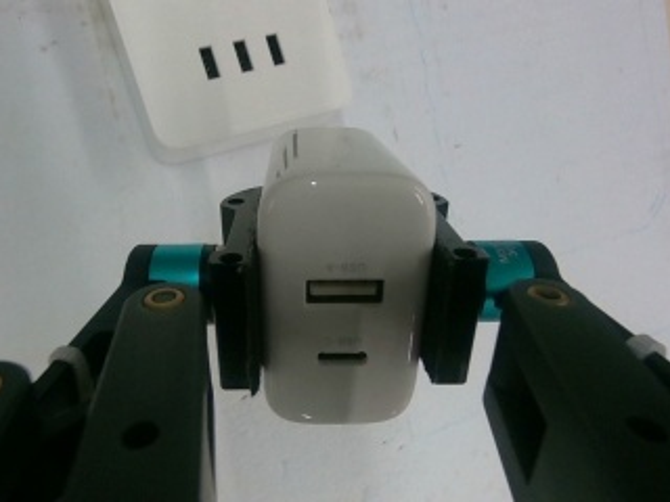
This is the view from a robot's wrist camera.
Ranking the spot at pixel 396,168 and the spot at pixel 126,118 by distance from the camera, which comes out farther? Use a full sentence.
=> When the spot at pixel 396,168 and the spot at pixel 126,118 are compared by camera distance, the farther is the spot at pixel 126,118.
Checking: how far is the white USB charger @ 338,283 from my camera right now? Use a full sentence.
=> The white USB charger @ 338,283 has a depth from the camera of 8.8cm.
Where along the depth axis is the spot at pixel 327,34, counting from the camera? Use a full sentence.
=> Relative to the camera, the spot at pixel 327,34 sits at a depth of 19.2cm.
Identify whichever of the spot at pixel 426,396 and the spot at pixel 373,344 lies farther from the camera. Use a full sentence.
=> Comparing how far the spot at pixel 426,396 and the spot at pixel 373,344 are from the camera, the farther is the spot at pixel 426,396.
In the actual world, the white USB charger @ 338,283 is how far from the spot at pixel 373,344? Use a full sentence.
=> The real-world distance between the white USB charger @ 338,283 and the spot at pixel 373,344 is approximately 1.6cm.
